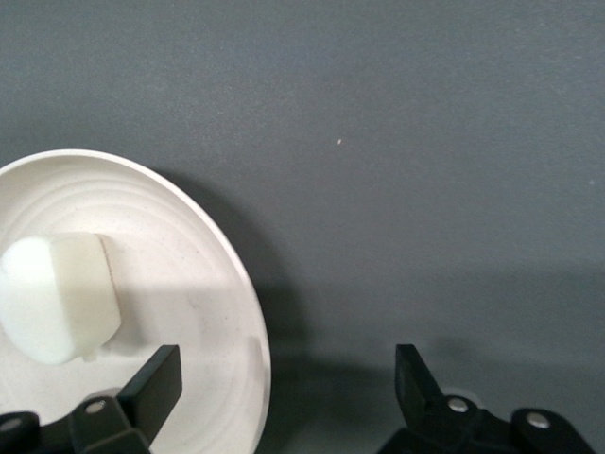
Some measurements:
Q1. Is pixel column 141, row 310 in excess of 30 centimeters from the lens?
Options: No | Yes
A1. No

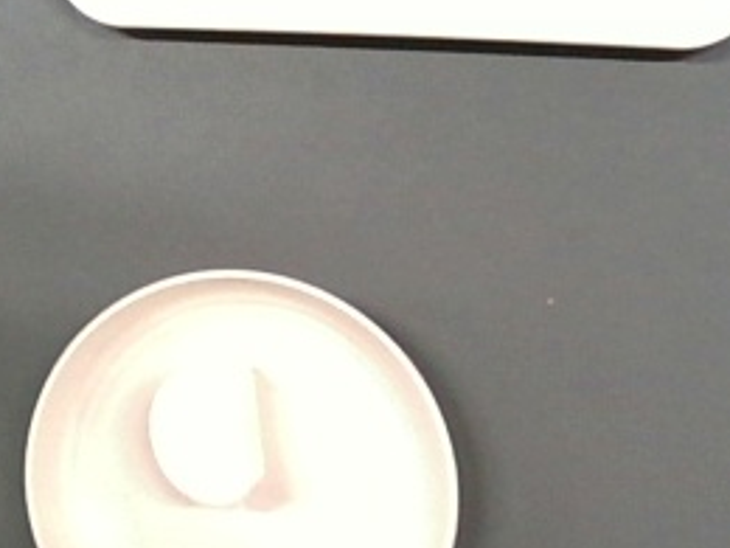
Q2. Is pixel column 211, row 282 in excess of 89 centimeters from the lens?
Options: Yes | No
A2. No

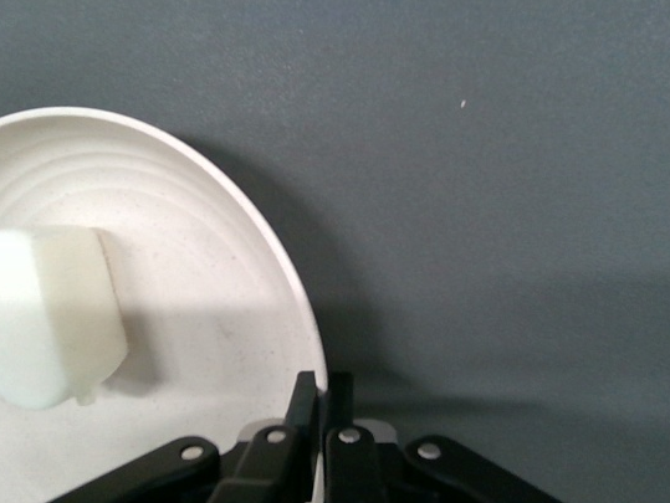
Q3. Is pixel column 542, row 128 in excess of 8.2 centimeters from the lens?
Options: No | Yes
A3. Yes

